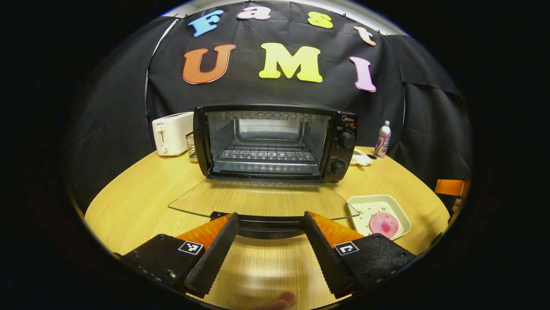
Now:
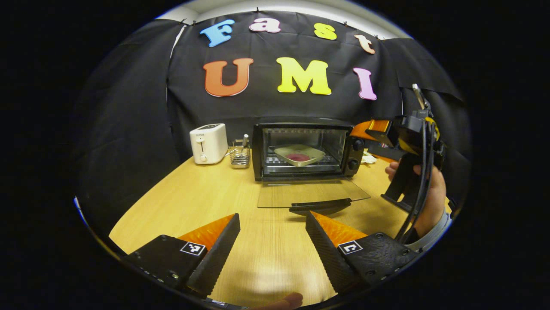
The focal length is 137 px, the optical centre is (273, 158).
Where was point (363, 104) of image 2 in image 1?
[360, 96]
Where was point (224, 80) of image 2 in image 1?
[202, 67]
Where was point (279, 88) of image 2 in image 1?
[261, 74]
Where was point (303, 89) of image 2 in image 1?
[289, 75]
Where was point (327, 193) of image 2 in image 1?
[292, 205]
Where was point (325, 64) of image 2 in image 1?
[317, 51]
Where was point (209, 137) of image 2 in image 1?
[168, 125]
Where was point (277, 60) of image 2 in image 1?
[262, 45]
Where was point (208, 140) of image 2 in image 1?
[168, 129]
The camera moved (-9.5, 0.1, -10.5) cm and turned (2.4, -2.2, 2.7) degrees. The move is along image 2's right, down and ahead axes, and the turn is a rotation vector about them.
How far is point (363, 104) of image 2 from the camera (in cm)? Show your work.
In image 1: (360, 96)
Lens distortion: too large to triangulate
Estimated depth ≈ 70.2 cm
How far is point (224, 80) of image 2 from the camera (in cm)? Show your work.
In image 1: (202, 67)
Lens distortion: too large to triangulate
Estimated depth ≈ 64.4 cm
